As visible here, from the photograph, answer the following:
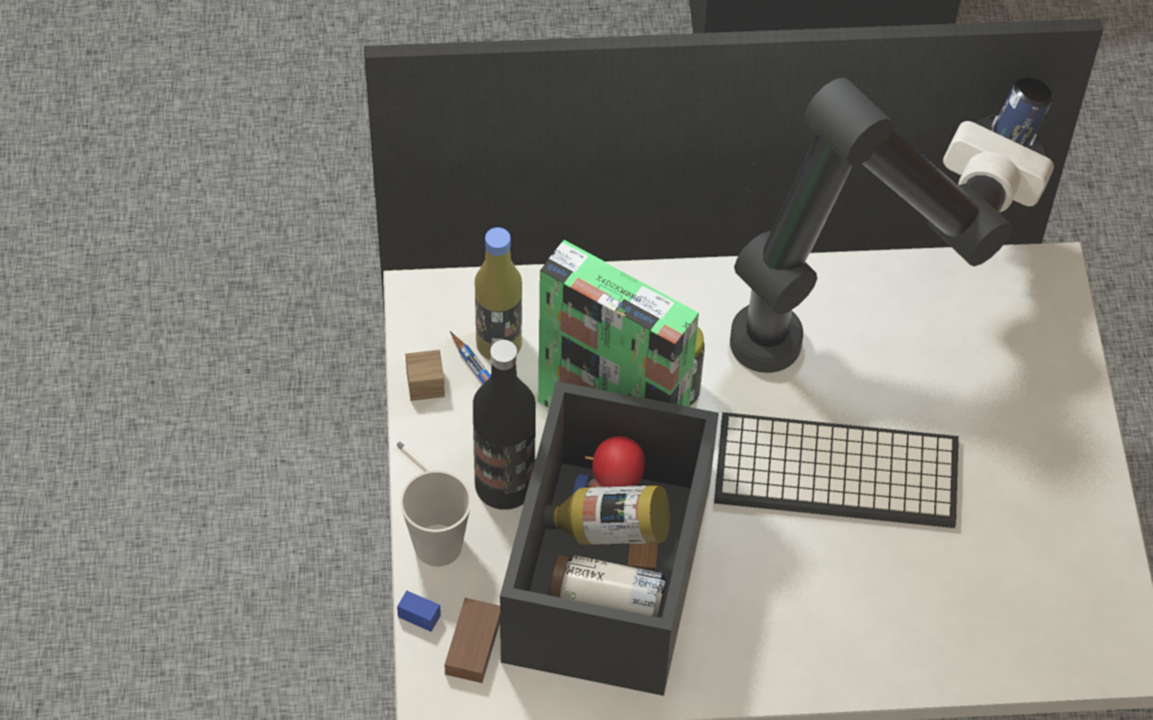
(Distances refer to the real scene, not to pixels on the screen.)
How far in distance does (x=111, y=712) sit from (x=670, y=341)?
4.154ft

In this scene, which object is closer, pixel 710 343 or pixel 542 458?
pixel 542 458

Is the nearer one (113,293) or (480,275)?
(480,275)

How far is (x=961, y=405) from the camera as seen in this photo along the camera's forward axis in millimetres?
3311

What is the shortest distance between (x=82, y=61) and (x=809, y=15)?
1.265 m

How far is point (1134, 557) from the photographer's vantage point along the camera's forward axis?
3193mm

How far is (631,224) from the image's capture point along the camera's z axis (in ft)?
11.884

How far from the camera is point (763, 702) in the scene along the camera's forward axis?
10.088ft

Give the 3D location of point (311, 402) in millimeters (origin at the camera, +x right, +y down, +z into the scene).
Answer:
(-424, 68, 4129)

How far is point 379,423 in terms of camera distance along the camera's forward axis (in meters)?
4.110

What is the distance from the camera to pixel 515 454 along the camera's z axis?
10.197 feet

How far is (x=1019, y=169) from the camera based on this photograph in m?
3.295

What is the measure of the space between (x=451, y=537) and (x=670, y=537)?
0.282m

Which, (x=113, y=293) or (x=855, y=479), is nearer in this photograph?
(x=855, y=479)

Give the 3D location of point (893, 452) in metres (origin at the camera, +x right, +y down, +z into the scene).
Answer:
(0.398, 0.116, 3.252)

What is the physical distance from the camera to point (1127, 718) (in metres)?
3.850

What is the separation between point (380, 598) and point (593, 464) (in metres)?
0.896
